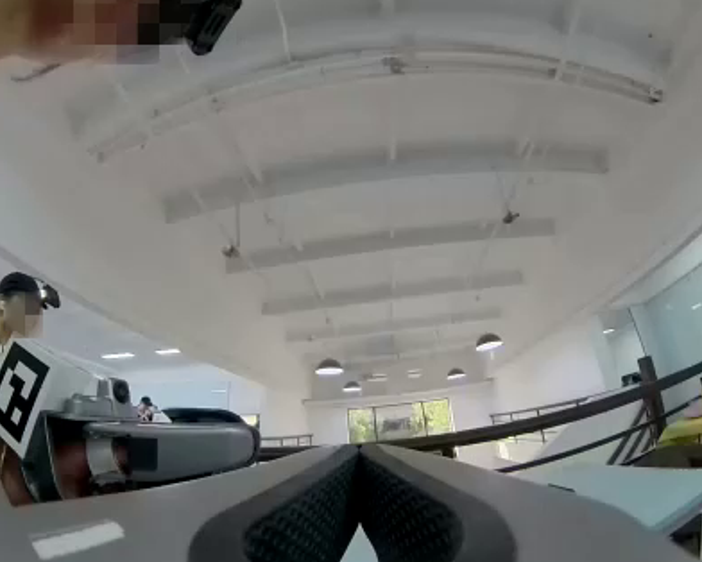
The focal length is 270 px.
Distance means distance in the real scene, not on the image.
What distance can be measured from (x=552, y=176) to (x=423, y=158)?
5.790 feet

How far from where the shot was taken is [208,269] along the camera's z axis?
4.16m

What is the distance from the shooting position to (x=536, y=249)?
4.59 m

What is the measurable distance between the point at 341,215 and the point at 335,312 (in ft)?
8.70

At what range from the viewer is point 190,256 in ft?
12.47

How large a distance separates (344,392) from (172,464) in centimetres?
773.7

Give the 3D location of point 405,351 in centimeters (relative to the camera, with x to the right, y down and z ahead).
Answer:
(155.8, 201.2, 743.5)

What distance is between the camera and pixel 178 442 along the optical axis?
123 millimetres

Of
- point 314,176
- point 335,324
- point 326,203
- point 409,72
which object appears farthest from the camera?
point 335,324

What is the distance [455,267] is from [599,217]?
263.2 cm

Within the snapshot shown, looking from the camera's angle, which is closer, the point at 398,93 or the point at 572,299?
the point at 398,93

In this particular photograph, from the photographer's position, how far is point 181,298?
3908mm

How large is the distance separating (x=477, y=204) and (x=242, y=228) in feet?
11.09

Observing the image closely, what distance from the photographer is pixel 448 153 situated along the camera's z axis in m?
2.89

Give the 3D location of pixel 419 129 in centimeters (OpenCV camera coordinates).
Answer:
(70.6, -159.8, 262.8)

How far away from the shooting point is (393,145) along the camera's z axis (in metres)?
2.71

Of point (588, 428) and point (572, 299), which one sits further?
point (572, 299)

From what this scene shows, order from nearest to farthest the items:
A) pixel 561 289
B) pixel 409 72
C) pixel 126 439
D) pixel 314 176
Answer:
pixel 126 439, pixel 409 72, pixel 314 176, pixel 561 289

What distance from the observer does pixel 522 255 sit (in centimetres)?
473.9

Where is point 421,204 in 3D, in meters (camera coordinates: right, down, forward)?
(0.977, -1.073, 3.668)

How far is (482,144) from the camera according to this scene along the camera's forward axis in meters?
2.77

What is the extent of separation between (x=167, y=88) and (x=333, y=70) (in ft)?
4.52

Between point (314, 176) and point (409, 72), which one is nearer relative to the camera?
point (409, 72)
